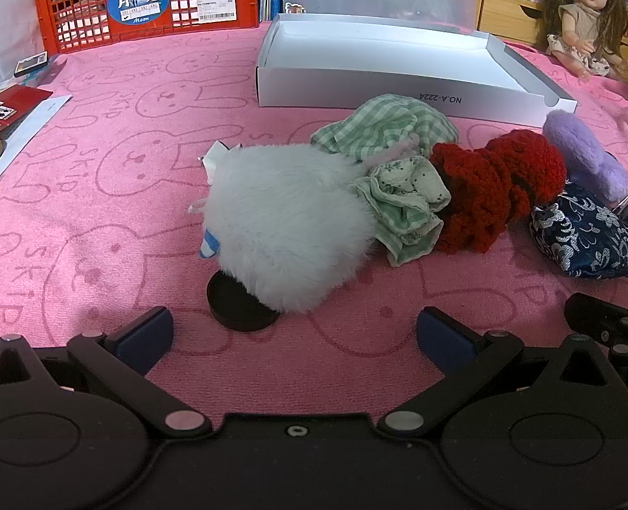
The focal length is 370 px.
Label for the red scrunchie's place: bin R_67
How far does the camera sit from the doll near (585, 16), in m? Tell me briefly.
About 0.419 meters from the camera.
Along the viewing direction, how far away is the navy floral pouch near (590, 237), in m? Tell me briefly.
0.155 meters, roughly.
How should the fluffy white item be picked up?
Gently, without pulling its fur
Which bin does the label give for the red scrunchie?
The label gives bin R_67 for the red scrunchie.
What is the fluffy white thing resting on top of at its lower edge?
A black round disc
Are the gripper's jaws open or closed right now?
Open
